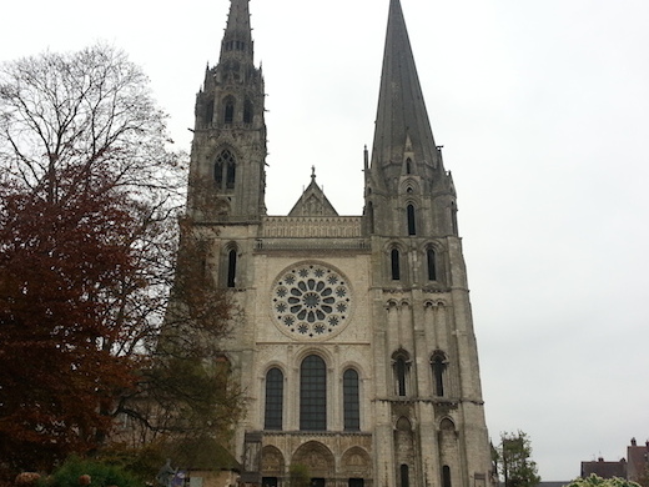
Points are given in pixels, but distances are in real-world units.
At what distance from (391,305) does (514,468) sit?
1524 centimetres

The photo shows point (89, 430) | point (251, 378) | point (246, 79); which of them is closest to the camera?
point (89, 430)

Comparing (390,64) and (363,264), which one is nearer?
(363,264)

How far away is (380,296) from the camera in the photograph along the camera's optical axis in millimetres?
31013

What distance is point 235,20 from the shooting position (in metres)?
41.2

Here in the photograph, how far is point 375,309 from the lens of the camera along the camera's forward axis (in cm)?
3074

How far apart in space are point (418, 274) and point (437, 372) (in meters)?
4.99

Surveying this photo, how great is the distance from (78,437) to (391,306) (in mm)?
21952

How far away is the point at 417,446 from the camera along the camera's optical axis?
2790 cm

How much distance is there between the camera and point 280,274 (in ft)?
105

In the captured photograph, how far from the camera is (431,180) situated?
34.6 meters

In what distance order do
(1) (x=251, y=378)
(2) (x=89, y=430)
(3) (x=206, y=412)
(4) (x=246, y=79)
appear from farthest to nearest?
1. (4) (x=246, y=79)
2. (1) (x=251, y=378)
3. (3) (x=206, y=412)
4. (2) (x=89, y=430)

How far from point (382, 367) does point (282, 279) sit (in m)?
6.88

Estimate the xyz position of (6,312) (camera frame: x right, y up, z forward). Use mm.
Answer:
(-5067, -1105, 9811)

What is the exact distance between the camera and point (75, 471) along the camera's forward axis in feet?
27.4

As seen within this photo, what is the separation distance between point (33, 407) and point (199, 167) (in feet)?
82.2

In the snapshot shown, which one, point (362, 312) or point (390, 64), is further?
point (390, 64)

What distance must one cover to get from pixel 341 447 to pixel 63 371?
794 inches

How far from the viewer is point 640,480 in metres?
46.6

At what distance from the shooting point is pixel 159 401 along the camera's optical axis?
13.4 meters

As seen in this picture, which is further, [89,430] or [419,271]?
[419,271]

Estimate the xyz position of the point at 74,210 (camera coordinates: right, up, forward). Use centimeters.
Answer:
(-452, 60, 1113)

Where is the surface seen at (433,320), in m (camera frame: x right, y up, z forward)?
(5.39, -3.79, 30.87)
